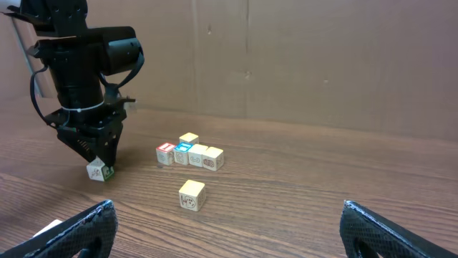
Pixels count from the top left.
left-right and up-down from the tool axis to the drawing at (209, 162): Left by 3.5 centimetres, down by 16.5 centimetres
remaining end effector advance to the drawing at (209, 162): 29.3 centimetres
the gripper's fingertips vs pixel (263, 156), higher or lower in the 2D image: Lower
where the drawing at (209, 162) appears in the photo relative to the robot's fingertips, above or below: Above
